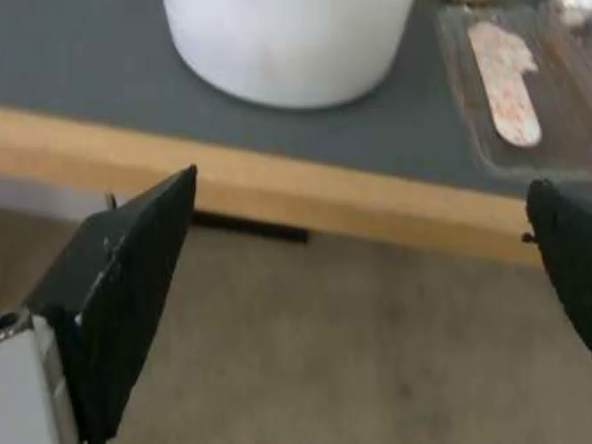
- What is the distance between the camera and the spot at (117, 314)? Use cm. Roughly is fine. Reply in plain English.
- The spot at (117, 314) sits about 9 cm away.
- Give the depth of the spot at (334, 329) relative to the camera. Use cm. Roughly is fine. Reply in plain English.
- Somewhere near 114 cm.
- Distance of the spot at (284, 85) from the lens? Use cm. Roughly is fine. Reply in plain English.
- It's 29 cm away.
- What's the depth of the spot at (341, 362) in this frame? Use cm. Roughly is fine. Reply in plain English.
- The camera is 109 cm from the spot at (341, 362).
